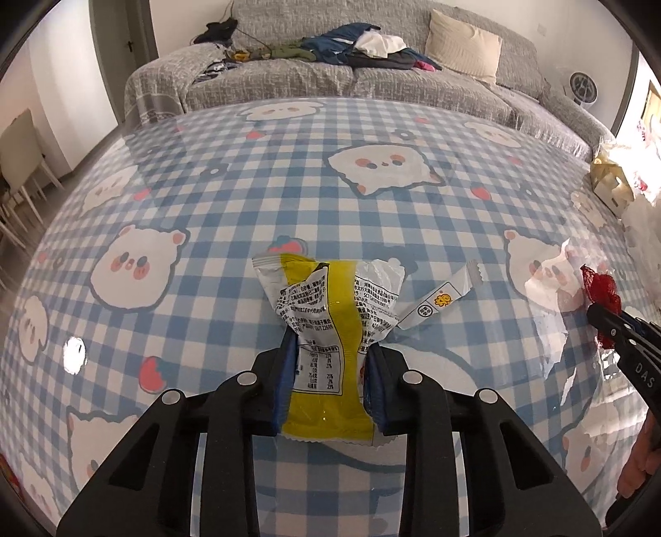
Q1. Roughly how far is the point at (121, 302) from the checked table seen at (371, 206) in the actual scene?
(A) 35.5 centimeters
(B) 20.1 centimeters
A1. (B) 20.1 centimeters

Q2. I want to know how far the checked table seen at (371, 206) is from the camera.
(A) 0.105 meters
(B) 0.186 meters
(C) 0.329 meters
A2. (B) 0.186 meters

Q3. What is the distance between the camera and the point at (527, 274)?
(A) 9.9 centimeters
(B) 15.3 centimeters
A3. (B) 15.3 centimeters

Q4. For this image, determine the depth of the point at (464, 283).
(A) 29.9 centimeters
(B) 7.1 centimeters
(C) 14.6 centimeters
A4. (C) 14.6 centimeters

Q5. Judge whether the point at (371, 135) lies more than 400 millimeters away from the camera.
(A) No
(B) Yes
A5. (A) No

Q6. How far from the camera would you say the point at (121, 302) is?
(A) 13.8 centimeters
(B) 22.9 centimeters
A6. (A) 13.8 centimeters

